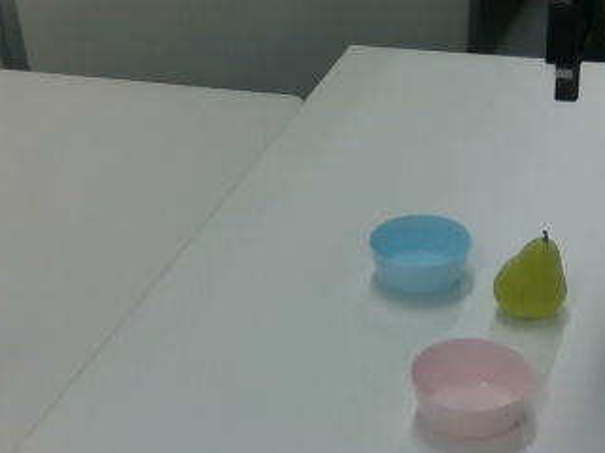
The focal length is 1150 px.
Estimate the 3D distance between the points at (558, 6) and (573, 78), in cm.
7.7
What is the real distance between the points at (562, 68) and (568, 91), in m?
0.02
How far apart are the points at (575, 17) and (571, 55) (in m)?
0.03
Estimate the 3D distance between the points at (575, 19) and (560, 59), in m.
0.04
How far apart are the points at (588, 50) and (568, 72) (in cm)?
10.2
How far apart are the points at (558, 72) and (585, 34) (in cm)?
4.0
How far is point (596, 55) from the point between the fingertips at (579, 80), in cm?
4.4
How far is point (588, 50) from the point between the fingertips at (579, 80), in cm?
4.5
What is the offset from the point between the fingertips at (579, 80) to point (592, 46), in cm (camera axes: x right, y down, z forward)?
1.8, -3.8, 1.9
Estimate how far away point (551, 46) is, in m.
1.04
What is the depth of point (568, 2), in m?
1.02
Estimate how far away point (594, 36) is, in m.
1.14
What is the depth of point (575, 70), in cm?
106.9
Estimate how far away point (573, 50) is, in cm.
103.4
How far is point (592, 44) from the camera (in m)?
1.14
